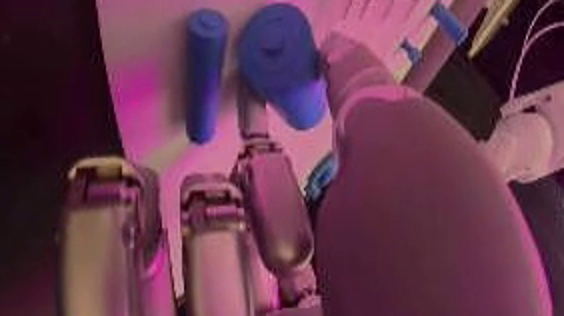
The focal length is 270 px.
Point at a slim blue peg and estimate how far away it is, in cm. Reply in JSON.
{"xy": [205, 71], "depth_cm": 8.9}
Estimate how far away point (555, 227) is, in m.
2.053
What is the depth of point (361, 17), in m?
0.150
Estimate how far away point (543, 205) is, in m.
2.118
